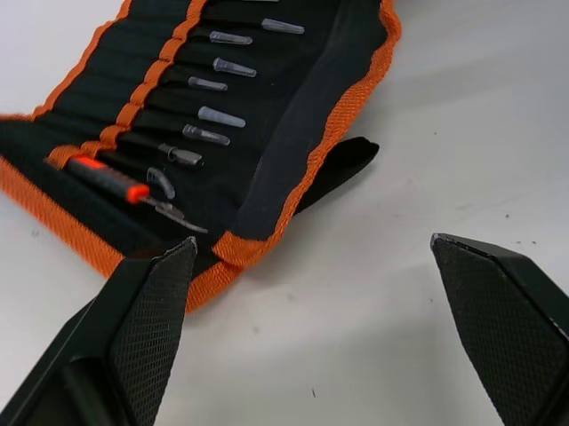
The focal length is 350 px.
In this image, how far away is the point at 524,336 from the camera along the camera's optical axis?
6.5 cm

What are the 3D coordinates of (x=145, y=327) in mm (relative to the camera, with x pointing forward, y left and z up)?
(68, 27, -23)

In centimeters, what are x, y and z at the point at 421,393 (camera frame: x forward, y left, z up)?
(10.0, -4.0, -5.3)

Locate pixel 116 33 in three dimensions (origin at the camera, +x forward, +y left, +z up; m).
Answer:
(0.213, 0.104, 0.110)

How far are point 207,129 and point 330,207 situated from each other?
0.07m

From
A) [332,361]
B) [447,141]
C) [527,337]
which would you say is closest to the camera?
[527,337]

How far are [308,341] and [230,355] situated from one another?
2.9 centimetres

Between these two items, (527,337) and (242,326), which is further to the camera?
(242,326)

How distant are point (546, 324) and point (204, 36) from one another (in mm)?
198

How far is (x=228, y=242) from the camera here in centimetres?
12.3

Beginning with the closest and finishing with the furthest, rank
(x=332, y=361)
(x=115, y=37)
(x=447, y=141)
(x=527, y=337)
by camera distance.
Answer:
(x=527, y=337), (x=332, y=361), (x=447, y=141), (x=115, y=37)

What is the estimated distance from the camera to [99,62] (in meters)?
0.20

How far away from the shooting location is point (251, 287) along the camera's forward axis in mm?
138

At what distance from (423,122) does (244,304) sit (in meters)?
0.11

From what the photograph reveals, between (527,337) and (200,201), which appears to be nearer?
(527,337)

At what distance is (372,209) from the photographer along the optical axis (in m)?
0.14

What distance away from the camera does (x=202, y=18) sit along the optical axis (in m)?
0.20

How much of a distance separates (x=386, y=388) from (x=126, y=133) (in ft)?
0.54

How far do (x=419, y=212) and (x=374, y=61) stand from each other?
0.07 meters

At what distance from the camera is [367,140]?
154 mm

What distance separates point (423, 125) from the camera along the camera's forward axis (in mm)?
155

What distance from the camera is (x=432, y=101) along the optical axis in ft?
0.52

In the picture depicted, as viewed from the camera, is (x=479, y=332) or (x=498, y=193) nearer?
(x=479, y=332)
